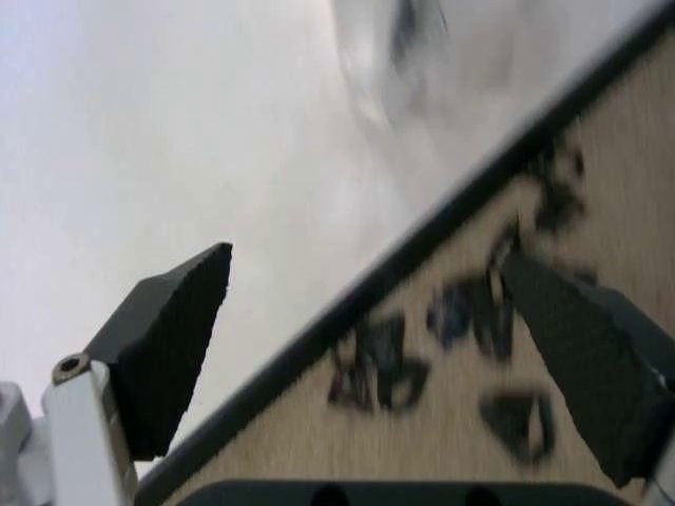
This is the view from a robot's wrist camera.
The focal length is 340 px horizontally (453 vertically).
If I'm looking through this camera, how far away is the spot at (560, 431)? 306 millimetres
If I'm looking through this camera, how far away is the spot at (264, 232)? 372 millimetres
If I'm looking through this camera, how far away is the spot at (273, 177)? 350 millimetres
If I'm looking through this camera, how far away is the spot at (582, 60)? 432 millimetres
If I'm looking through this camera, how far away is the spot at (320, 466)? 401 millimetres
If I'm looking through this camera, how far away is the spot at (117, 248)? 320 millimetres
